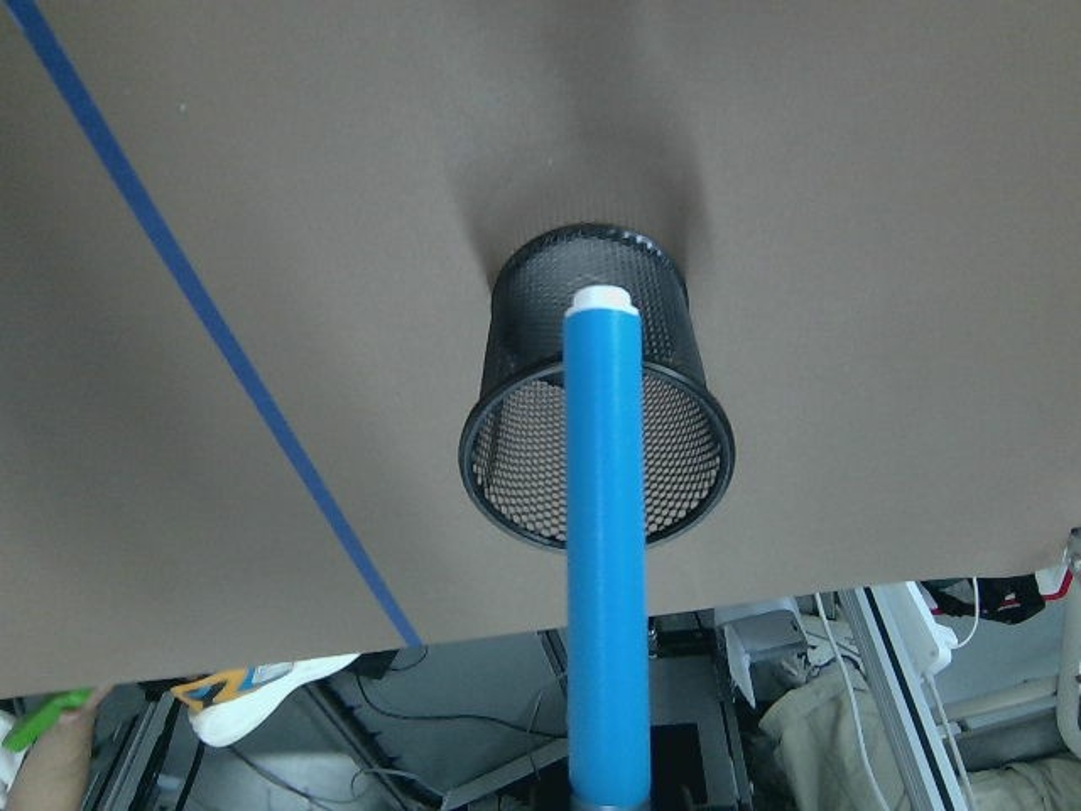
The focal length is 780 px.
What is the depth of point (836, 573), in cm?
45.4
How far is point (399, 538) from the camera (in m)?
0.45
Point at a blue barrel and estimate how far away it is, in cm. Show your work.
Position in the image: (602, 328)
Opposite edges: (568, 547), (644, 547)
Size in pixels = 644 - 568 = 76 px
True size ≈ 1.4 cm
Depth = focal length * true size / size in pixels = 780 * 1.4 / 76 = 14.4 cm
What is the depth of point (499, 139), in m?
0.28
